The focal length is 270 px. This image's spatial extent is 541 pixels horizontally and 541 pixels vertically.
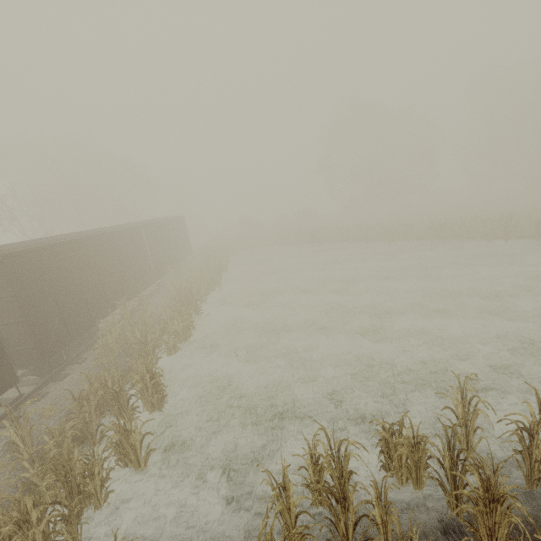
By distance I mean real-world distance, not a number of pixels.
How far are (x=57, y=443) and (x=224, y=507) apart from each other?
4.12 m

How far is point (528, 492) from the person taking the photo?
4926 mm

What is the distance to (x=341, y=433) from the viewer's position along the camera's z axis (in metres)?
6.97

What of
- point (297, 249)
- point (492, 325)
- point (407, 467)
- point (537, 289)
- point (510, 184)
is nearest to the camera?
point (407, 467)

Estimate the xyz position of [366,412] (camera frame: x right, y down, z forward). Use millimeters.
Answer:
(2656, 3943, 7488)

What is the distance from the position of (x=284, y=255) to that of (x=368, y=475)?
23231mm

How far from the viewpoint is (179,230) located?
2392cm

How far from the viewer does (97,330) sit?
1242 centimetres

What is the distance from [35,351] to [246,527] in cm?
833

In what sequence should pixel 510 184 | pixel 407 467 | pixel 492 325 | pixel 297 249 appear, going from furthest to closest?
pixel 510 184
pixel 297 249
pixel 492 325
pixel 407 467

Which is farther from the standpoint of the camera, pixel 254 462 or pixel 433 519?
pixel 254 462

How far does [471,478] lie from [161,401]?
8.12m

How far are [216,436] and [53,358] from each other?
6918mm

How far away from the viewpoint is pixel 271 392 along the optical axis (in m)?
9.02

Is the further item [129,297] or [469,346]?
[129,297]

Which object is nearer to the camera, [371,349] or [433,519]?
[433,519]

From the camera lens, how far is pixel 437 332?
36.0 ft

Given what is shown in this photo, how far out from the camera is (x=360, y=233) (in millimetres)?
27344

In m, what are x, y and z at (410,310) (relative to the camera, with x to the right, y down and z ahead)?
(6.80, 1.95, 13.15)
